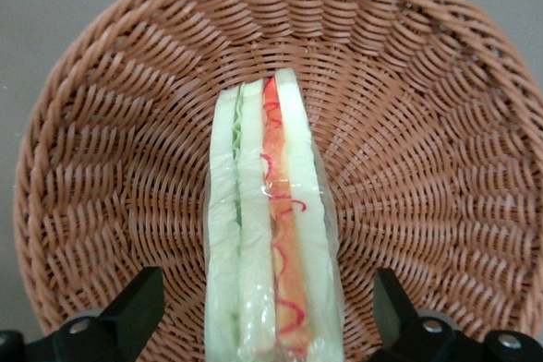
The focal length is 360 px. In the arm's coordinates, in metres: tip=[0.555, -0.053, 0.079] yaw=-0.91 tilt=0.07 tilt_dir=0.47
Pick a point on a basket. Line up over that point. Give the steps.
Basket: at (434, 126)
Going straight down, the gripper lands at: (271, 273)
Offset right in the image ≈ 0.100 m
Offset up in the image ≈ 0.064 m
Image right, in the arm's axes = (cos(yaw), sin(yaw)) = (cos(-0.91), sin(-0.91)) = (0.614, -0.790)
Image up, in the arm's axes = (-sin(yaw), cos(yaw)) = (0.790, 0.614)
Move = offset right * image right + offset up * image up = 0.100 * (0.614, -0.790) + 0.064 * (0.790, 0.614) = (0.112, -0.040) m
New position = tip + move = (0.555, -0.053) + (0.112, -0.040) = (0.667, -0.093) m
Distance to move = sqrt(0.112^2 + (-0.040)^2) = 0.119 m
Already lined up (within 0.02 m)? 0.119 >= 0.02, so no
